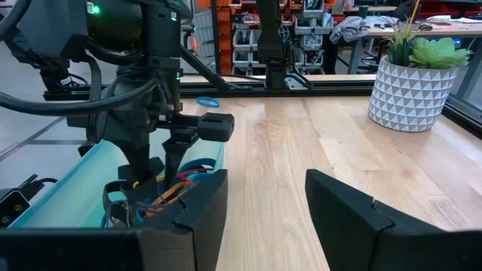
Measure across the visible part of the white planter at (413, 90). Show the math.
True span ≈ 12.3 cm
Edge pixels: (406, 131), (417, 68)
Apparent span = √((417 − 406)² + (131 − 68)²) = 64 px
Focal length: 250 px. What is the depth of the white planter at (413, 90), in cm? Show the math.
Depth = focal length × true span ÷ apparent span = 250 × 12.3 ÷ 64 = 48.0 cm
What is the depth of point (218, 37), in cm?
236.5
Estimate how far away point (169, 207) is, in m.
0.07
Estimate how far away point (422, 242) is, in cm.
4.6
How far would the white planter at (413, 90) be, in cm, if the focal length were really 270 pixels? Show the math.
Depth = focal length × true span ÷ apparent span = 270 × 12.3 ÷ 64 = 51.9 cm
